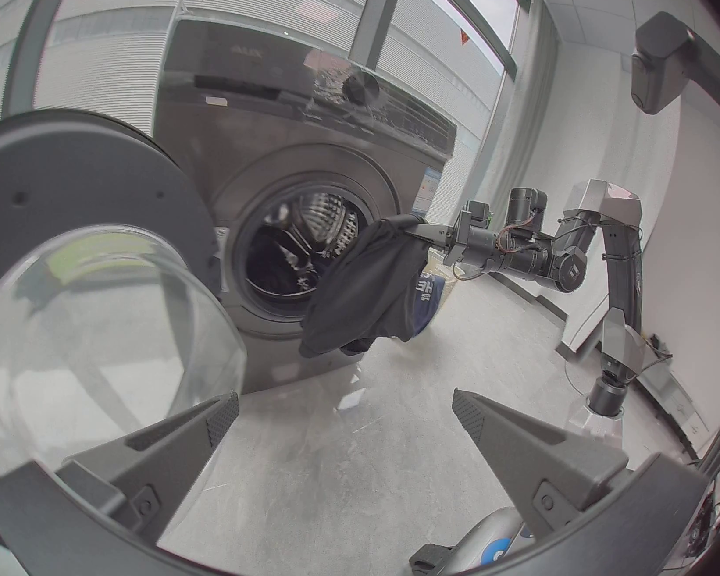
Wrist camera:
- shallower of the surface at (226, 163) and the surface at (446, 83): The surface at (226, 163).
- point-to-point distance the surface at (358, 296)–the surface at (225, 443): 53.9 cm.
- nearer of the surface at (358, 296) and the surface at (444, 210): The surface at (358, 296).
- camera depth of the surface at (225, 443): 47.0 cm.
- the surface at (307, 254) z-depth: 78.8 cm.
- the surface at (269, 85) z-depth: 22.9 cm.
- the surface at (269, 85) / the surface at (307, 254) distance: 58.4 cm.
